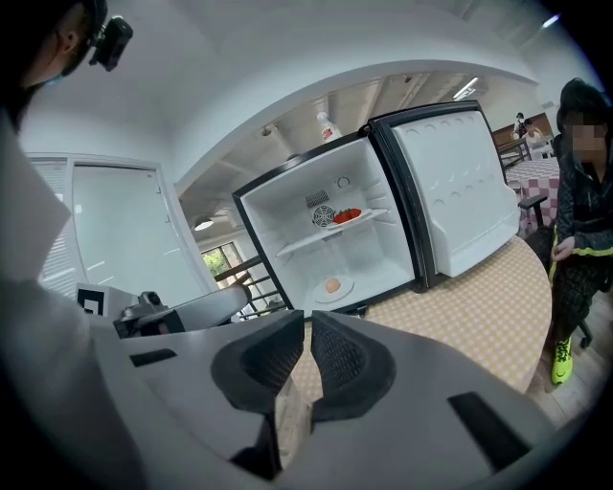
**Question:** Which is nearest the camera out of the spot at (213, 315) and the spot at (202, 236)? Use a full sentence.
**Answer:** From the camera's viewpoint, the closer of the spot at (213, 315) and the spot at (202, 236) is the spot at (213, 315).

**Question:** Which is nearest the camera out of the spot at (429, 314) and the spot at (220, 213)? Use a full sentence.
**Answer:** From the camera's viewpoint, the closer of the spot at (429, 314) and the spot at (220, 213) is the spot at (429, 314).

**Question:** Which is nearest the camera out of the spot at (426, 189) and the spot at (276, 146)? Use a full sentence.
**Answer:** From the camera's viewpoint, the closer of the spot at (426, 189) and the spot at (276, 146) is the spot at (426, 189).

